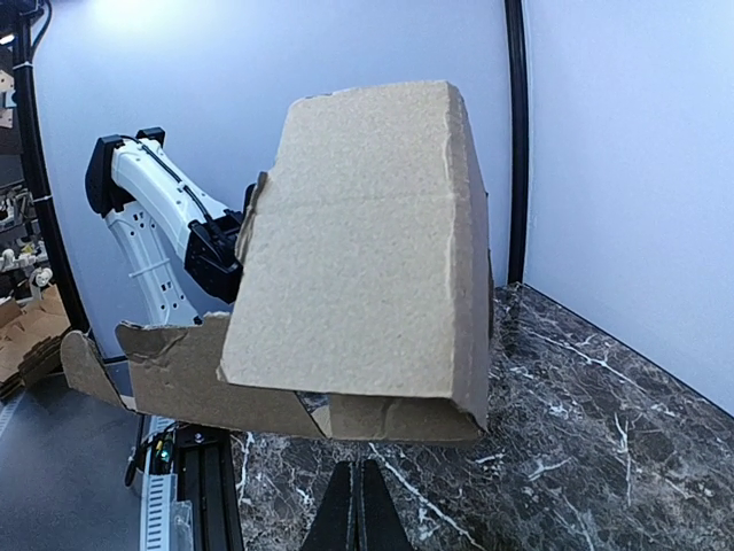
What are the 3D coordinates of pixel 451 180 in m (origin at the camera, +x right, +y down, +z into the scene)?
(0.021, -0.021, 0.084)

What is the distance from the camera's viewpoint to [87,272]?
0.646 m

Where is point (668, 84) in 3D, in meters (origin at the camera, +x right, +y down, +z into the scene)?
(0.513, -0.316, 0.450)

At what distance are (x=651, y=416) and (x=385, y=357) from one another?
61.3 cm

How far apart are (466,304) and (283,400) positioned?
73mm

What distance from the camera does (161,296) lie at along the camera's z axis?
0.489 m

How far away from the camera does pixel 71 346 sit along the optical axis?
137mm

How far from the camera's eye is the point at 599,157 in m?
0.643

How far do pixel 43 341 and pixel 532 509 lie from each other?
0.887 metres

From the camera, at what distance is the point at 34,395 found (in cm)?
58.5

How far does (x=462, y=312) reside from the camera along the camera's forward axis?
0.071 meters

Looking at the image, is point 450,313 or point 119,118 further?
point 119,118

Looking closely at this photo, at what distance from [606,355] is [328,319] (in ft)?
2.333

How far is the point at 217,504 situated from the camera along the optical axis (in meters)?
0.404

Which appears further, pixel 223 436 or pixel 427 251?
pixel 223 436

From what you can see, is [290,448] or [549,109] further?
[549,109]

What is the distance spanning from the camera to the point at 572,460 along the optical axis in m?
0.417

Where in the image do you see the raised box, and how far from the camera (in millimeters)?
(357, 254), 81 millimeters
